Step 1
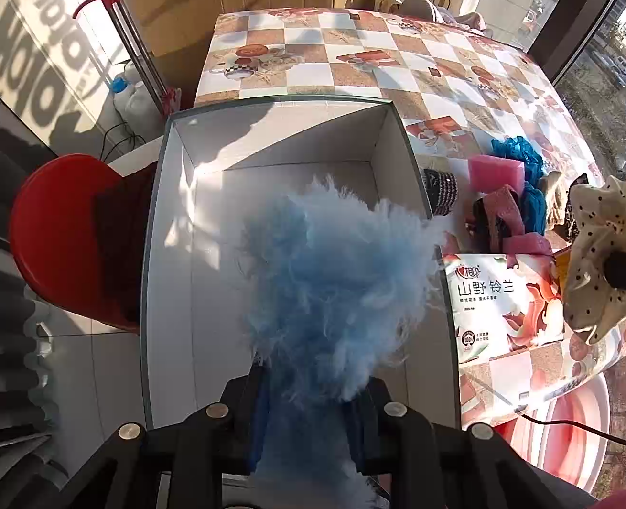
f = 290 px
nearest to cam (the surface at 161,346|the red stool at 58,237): The surface at 161,346.
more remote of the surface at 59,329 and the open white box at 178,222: The surface at 59,329.
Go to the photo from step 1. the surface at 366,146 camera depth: 11.6 inches.
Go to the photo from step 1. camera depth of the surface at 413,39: 17.2 inches.
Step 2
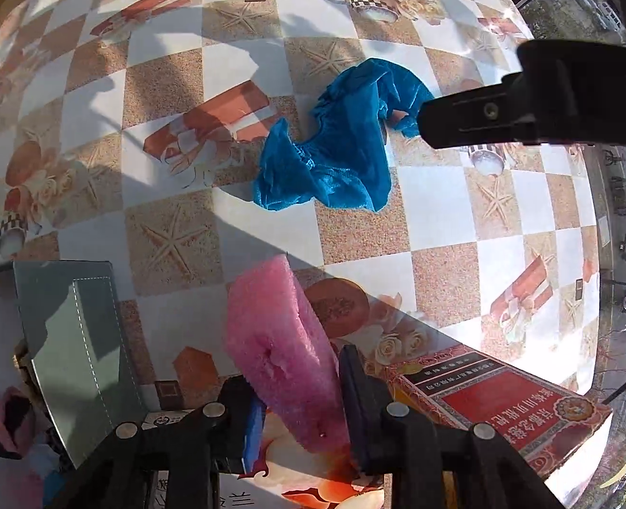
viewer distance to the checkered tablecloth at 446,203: 8.5 inches.
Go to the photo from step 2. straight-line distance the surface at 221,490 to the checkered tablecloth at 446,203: 9.9 inches.
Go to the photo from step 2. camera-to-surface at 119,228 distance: 6.8 inches.
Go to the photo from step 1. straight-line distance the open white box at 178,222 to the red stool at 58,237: 14.4 inches.
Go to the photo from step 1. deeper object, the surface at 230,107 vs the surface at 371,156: The surface at 371,156.
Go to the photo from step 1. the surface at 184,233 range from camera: 10.5 inches.
